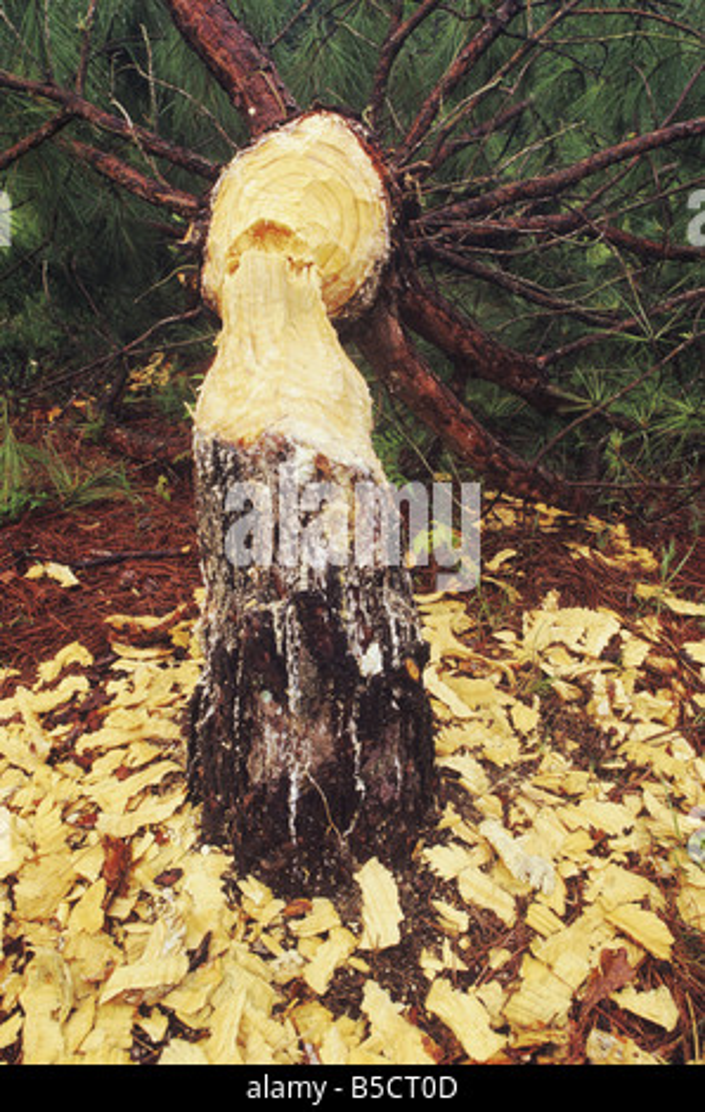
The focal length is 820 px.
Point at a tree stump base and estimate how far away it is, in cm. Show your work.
Pixel: (304, 684)
Opposite edges: (270, 434), (332, 888)
Size in pixels = √((332 − 270)² + (888 − 434)²) = 458 px
Actual size ≈ 43.0 cm
Distance from the camera = focal length × actual size / size in pixels = 820 × 43.0 / 458 = 77.0 cm
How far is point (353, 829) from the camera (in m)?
0.79
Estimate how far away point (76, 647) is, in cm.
108.7
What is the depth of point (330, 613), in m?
0.75
